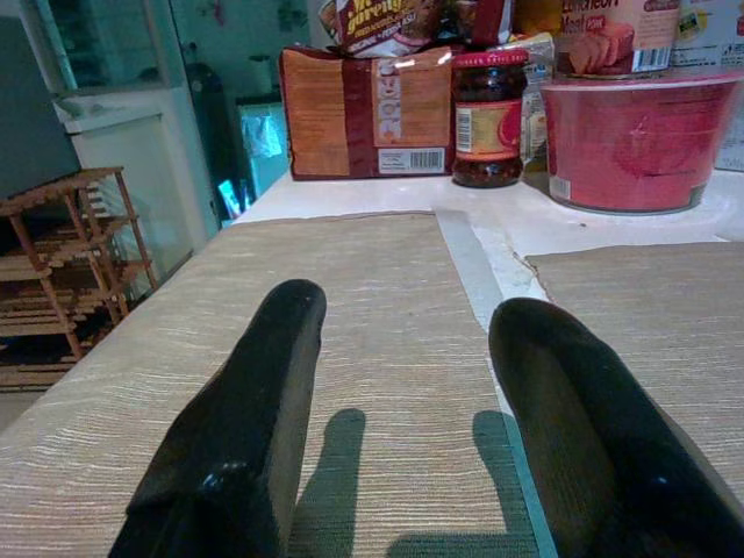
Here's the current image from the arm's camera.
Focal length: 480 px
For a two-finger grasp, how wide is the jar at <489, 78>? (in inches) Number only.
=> 2.1
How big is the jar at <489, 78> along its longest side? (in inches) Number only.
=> 4.2
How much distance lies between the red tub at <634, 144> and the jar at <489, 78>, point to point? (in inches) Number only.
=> 5.1
